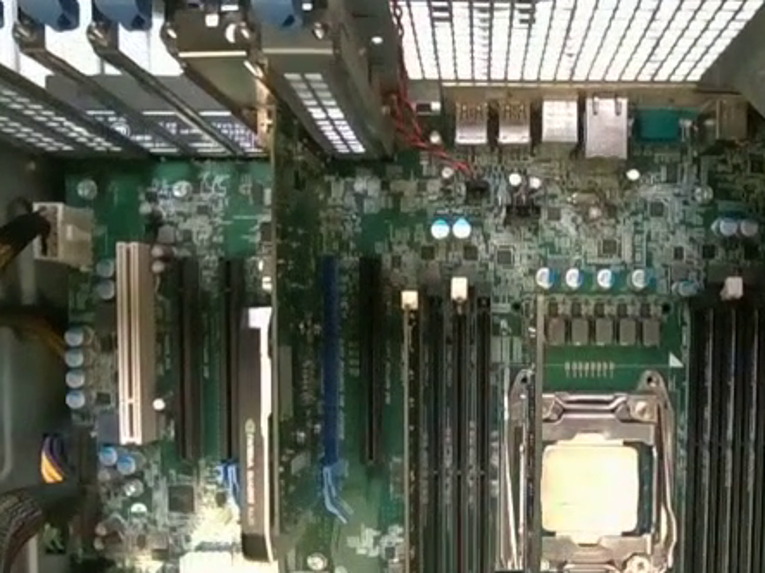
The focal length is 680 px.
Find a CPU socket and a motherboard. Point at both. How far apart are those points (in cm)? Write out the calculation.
CPU socket: at (601, 484), depth ≈ 29.8 cm
Motherboard: at (366, 385), depth ≈ 30.0 cm
Gap across the image ≈ 11.2 cm
Depth gap = 30.0 − 29.8 = 0.2 cm
Straight-line distance = √(gap across the image² + depth gap²) = √(11.2² + 0.2²) = 11.2 cm
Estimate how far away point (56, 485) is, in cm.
24.5
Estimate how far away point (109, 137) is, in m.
0.27
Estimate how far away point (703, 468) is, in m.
0.30
